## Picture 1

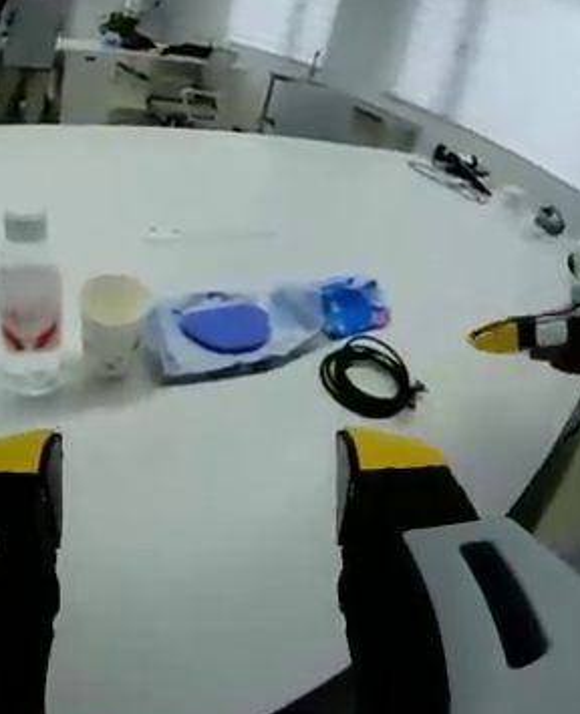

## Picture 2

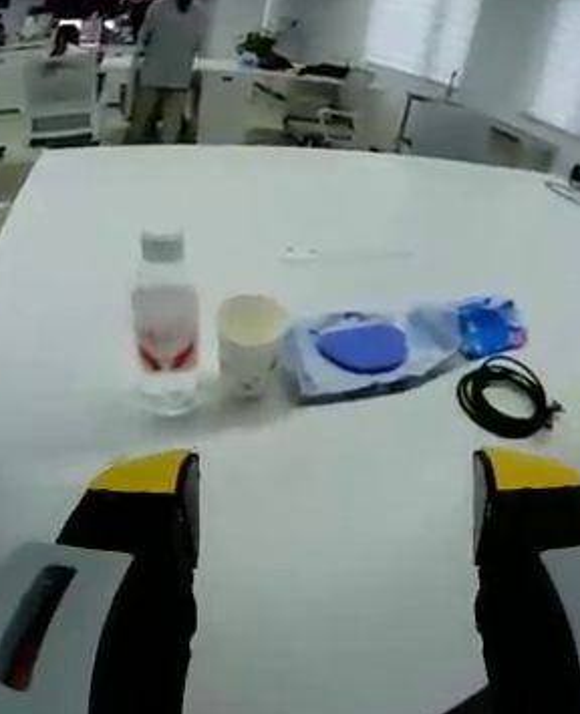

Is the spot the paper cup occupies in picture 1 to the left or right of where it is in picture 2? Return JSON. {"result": "left"}
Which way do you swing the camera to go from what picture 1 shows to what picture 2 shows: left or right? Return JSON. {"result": "left"}
